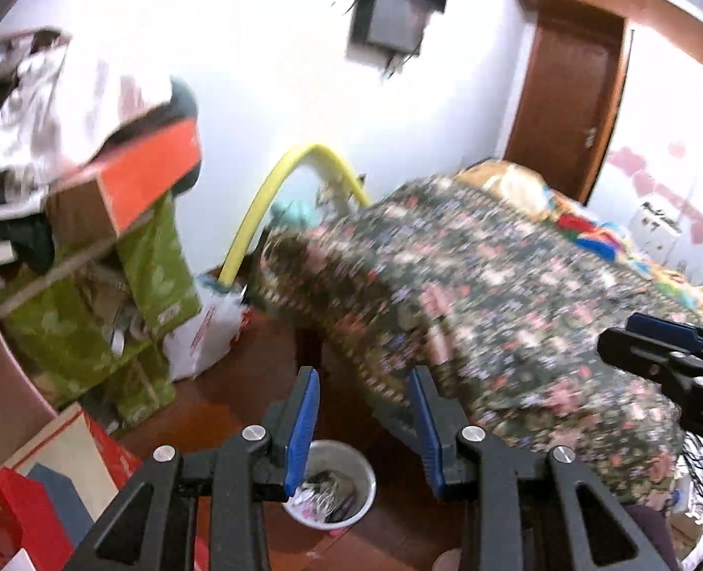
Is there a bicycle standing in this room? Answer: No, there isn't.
The brown door located at (566, 91) and the floral cloth located at (491, 326): which one is nearer to the camera? Answer: the floral cloth
distance camera the white bag located at (206, 331)
Report lengths in centimetres. Answer: 79.9 cm
In this picture, how far from the camera is the small white bin located at (368, 481) (centimetres)? Answer: 48.8 cm
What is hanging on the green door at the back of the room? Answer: The door at the back is brown, not green, and nothing can be seen hanging on it.
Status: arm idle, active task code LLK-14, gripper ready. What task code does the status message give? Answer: The active task code is LLK-14.
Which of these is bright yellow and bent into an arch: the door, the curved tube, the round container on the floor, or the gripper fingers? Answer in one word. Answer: Tube
